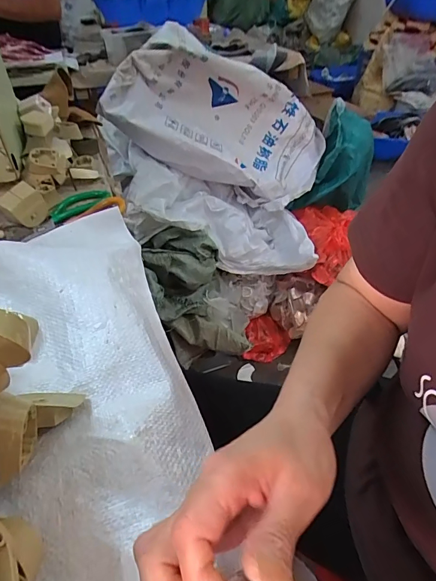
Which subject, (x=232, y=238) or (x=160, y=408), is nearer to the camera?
(x=160, y=408)

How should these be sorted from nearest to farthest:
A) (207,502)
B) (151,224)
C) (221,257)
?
1. (207,502)
2. (151,224)
3. (221,257)

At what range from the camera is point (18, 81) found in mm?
1194

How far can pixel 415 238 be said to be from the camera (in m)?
0.279

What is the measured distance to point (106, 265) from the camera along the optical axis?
0.435 metres

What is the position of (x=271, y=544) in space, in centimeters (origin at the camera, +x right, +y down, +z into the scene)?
(2.2, 10.7, 16.6)

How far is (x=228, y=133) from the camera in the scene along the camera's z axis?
1252 millimetres

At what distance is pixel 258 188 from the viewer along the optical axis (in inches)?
46.82

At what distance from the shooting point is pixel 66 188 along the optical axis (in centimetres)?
64.6

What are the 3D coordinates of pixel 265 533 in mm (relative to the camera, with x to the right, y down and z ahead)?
(21, 107, 173)

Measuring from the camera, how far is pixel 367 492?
13.59 inches

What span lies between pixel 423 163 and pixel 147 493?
11.20 inches

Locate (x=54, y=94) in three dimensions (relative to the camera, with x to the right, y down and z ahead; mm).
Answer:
(-371, -445, 895)

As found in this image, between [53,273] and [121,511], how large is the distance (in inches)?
9.87

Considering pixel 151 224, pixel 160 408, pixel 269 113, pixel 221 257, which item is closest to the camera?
pixel 160 408

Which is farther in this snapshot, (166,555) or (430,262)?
(430,262)

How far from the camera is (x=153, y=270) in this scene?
92.7 centimetres

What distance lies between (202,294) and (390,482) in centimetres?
79.5

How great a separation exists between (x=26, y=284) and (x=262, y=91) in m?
1.101

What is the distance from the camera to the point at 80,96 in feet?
4.539

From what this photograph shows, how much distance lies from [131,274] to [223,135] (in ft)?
2.994

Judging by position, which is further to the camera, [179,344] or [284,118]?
[284,118]

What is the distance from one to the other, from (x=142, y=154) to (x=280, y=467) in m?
1.078
